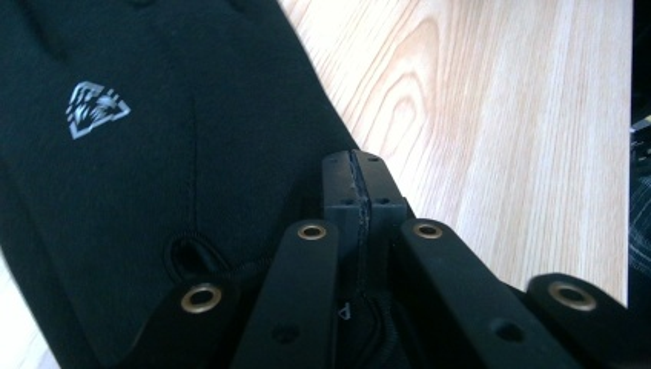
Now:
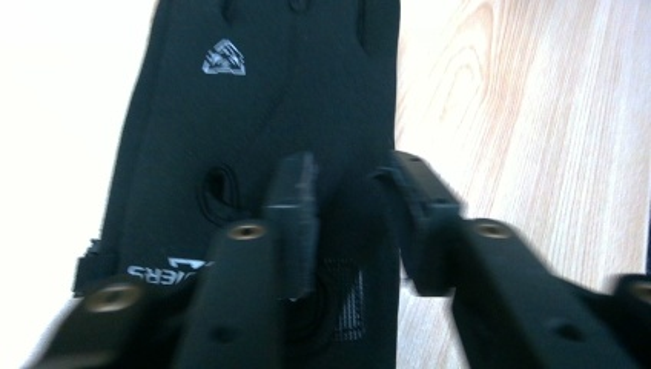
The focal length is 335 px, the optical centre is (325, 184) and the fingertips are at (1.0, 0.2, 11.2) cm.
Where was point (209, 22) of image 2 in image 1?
[34, 69]
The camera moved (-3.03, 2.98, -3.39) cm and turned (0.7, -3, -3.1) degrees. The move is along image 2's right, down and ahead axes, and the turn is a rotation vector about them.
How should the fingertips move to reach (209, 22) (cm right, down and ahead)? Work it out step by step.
Same point in image 1: (34, 69)
Lens distortion: small
With the camera's turn undone = (34, 69) rotated by (-0.7, 3, 3.1) degrees = (71, 64)
Shift in x = 71 - 209 = -138 px
Pixels from centre = 71 - 325 = -254 px
Depth = (focal length × move right - pixels from centre × move ahead) / shift = (335 × (-3.03) - (-254) × (-3.39)) / (-138) = (-1015.05 - 861.06) / (-138) = -1876.11 / (-138) = 13.6 cm
Right of the camera ≈ -4.8 cm
Down from the camera ≈ -6.7 cm
Offset = (right, down, depth) - fingertips = (-4.8, -6.7, 13.6) - (1.0, 0.2, 11.2) = (-5.8, -6.9, 2.4) cm
Would the fingertips close on that exact spot? no
